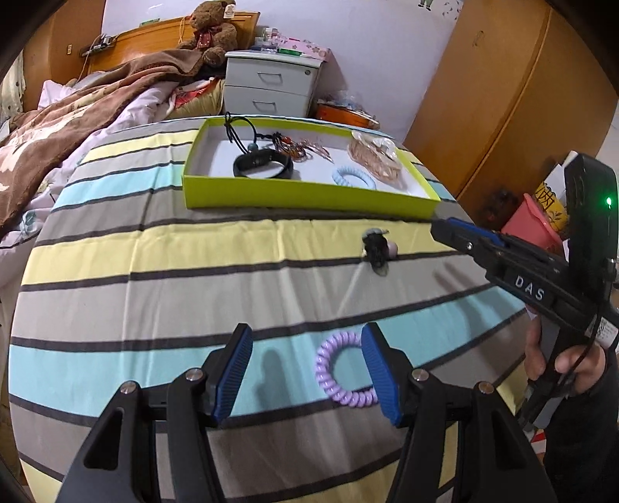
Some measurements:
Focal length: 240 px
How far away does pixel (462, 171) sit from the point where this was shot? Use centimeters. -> 67
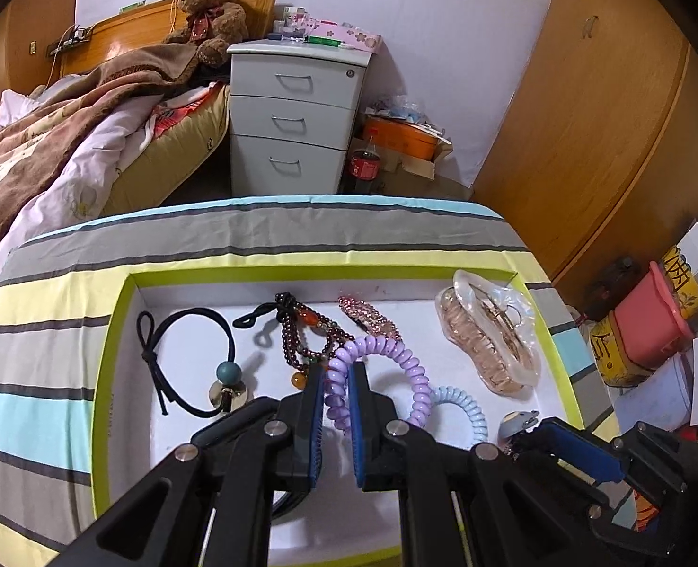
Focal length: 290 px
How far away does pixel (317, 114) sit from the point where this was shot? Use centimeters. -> 75
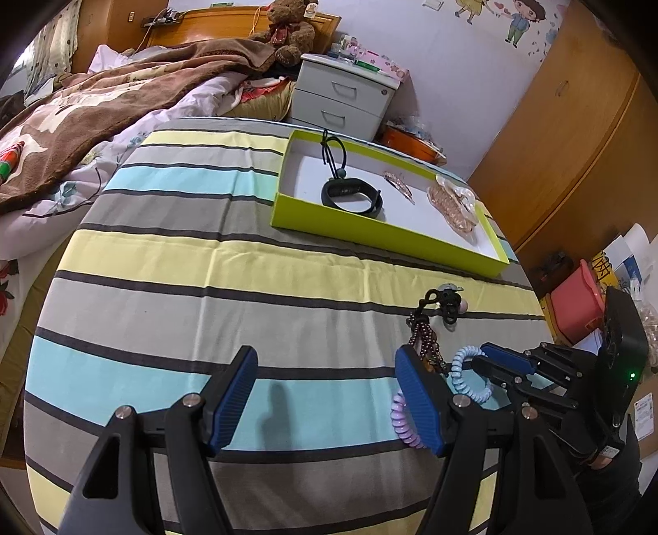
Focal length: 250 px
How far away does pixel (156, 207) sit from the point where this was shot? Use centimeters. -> 19
